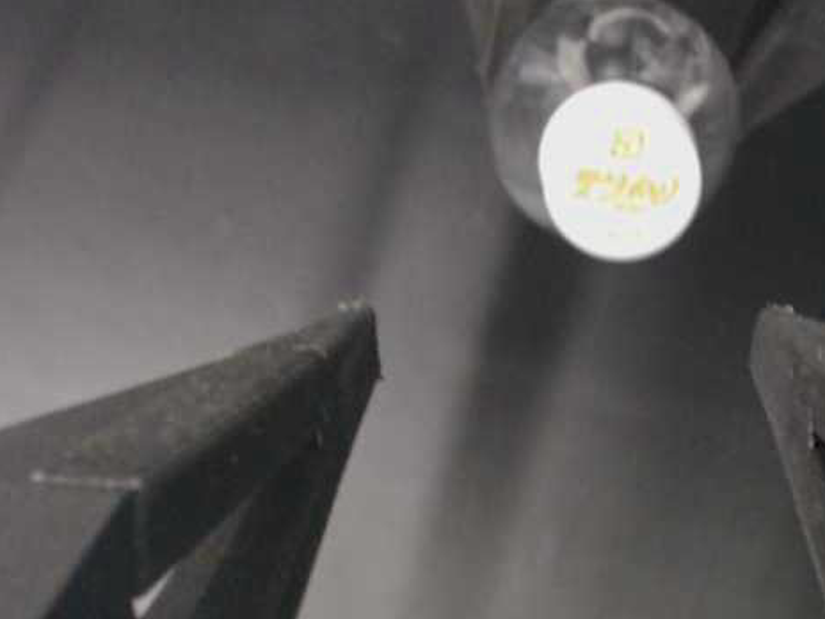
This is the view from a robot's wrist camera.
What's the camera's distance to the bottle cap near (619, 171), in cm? That's 22.3 cm.
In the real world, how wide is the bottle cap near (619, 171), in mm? Roughly 31 mm.
